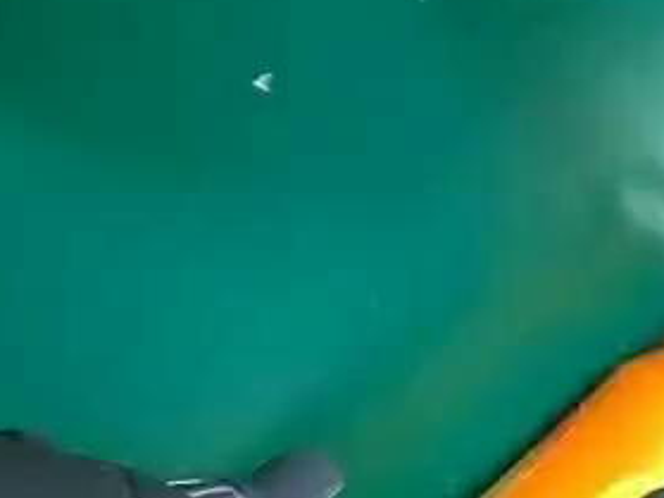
### does the camera sit more than 0.16 m from the surface at (72,98)
(1) No (2) Yes
2

### dist the surface at (431,444) to the surface at (115,360)?
(1) 0.136 m (2) 0.288 m (3) 1.293 m (4) 0.610 m
1

### The surface at (108,251): less than 0.1 m from camera?
(1) Yes (2) No
2

### Relative to the camera, is the surface at (89,151) farther off than the surface at (322,246)?
(1) No (2) Yes
1

### How far away from the viewer does the surface at (24,363) sit?
(1) 0.265 m (2) 0.404 m
1

### What's the z-distance of the surface at (431,444) from the camera?
(1) 0.368 m (2) 0.630 m (3) 0.215 m
1

### How far does the camera sit from the surface at (115,360)?
(1) 0.278 m (2) 2.714 m (3) 0.594 m (4) 1.269 m
1

### The surface at (108,251) to the surface at (72,98), how far?
(1) 0.015 m (2) 0.042 m (3) 0.025 m
2

